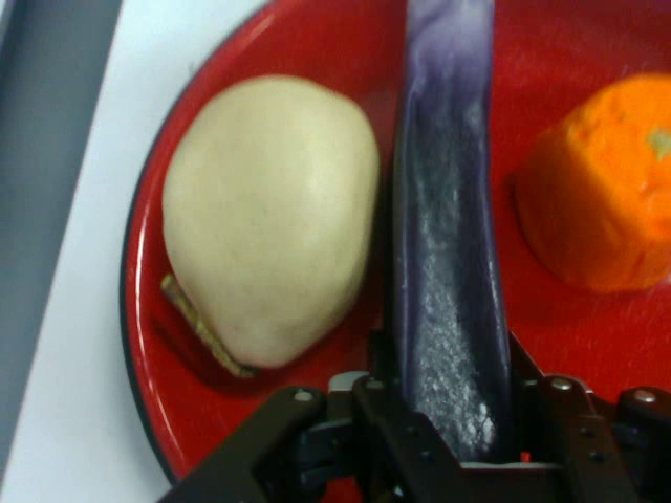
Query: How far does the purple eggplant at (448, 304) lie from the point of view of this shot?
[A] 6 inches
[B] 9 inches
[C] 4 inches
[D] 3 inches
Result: [A] 6 inches
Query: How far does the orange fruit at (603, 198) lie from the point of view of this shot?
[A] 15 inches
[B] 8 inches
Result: [B] 8 inches
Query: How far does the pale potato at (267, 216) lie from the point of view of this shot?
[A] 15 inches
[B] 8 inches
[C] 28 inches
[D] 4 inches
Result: [B] 8 inches
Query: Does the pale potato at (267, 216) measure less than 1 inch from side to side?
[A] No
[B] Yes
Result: [A] No
